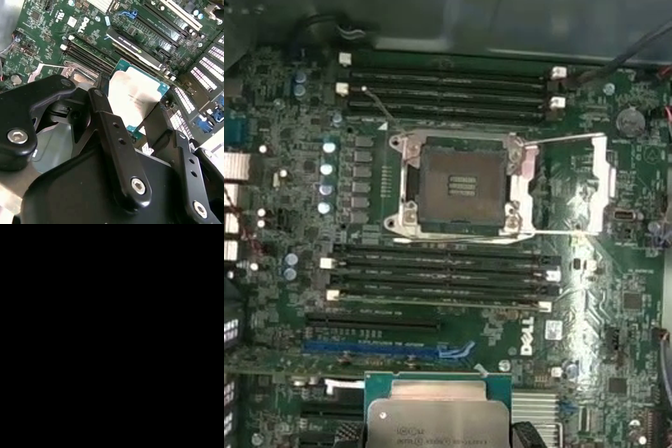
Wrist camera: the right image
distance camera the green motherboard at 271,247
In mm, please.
about 336 millimetres
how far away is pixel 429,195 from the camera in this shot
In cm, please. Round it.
about 34 centimetres
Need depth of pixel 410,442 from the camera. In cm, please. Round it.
about 14 centimetres
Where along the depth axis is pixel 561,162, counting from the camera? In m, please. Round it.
about 0.35 metres
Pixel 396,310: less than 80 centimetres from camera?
yes
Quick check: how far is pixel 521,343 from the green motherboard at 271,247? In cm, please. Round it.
about 18 centimetres
